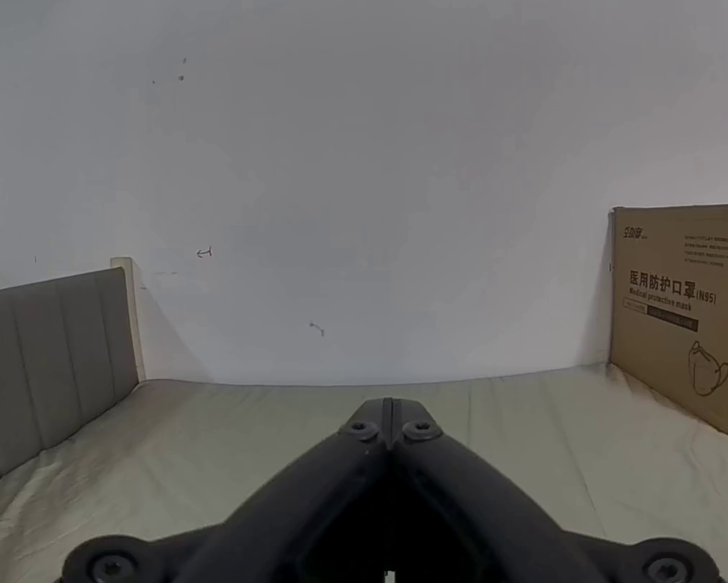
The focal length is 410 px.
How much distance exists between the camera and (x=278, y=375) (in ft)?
3.964

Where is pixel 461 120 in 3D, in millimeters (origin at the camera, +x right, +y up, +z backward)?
(279, 488, -1070)

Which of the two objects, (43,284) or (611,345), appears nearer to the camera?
(43,284)

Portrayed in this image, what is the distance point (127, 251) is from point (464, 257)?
3.432 ft

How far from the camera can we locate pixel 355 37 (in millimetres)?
1032

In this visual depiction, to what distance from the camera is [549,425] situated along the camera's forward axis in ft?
2.746

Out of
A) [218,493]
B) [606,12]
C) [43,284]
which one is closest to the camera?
[218,493]

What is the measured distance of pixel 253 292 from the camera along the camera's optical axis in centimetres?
117.0

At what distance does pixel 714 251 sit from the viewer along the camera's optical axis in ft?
2.209

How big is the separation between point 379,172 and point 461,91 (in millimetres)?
342

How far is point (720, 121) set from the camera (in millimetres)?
1019

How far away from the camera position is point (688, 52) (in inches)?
38.43

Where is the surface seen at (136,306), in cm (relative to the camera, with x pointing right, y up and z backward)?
(-73.0, -7.0, -118.5)

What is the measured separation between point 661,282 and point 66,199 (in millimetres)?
1858

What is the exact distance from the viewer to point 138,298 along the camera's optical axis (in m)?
1.182

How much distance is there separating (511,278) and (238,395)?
85.9 cm

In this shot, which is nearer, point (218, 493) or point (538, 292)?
point (218, 493)

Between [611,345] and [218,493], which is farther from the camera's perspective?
[611,345]

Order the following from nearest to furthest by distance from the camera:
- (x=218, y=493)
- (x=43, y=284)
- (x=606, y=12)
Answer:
(x=218, y=493) → (x=43, y=284) → (x=606, y=12)

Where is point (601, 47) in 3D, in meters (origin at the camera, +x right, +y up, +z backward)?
(0.781, 0.775, -1.001)

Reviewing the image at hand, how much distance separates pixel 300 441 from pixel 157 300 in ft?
2.196

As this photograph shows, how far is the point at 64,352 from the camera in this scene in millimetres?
814

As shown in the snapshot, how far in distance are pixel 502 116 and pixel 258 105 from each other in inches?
28.54
